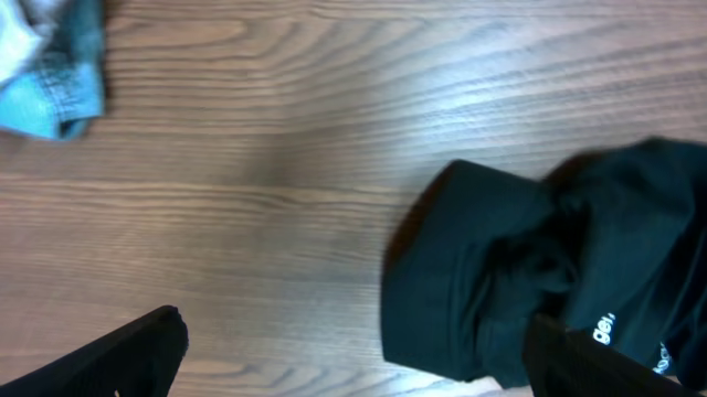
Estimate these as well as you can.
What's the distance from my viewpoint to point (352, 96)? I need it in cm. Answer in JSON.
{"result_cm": 26.7}
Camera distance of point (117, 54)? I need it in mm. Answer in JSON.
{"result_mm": 273}
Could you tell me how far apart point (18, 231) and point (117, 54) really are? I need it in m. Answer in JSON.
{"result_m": 0.181}
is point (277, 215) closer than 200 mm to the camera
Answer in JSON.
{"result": false}
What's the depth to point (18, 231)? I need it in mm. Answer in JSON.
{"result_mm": 309}
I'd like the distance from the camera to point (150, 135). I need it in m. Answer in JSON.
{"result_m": 0.284}
